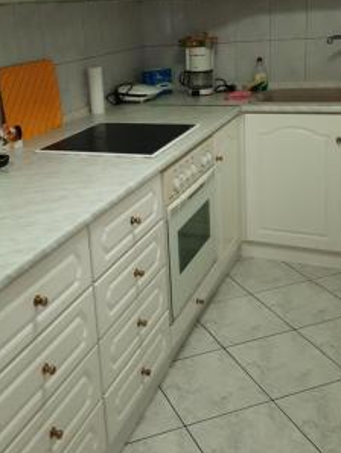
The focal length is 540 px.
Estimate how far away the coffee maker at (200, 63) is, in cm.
295.1
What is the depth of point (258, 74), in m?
2.940
